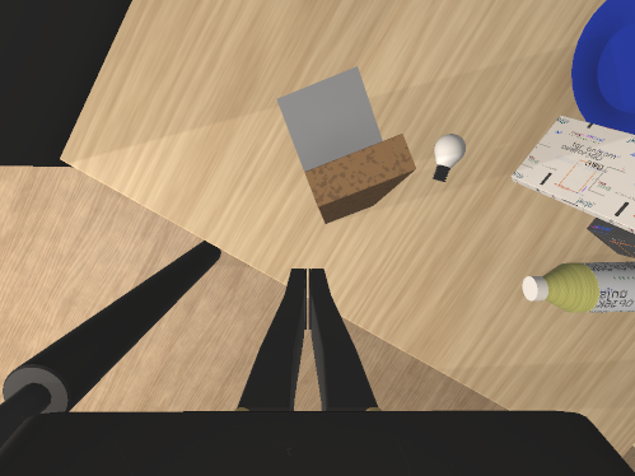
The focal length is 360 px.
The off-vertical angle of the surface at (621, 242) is 0 deg.
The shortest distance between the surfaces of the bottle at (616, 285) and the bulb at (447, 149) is 15.7 cm.
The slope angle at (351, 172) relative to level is 12 deg.
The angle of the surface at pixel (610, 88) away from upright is 90 deg.
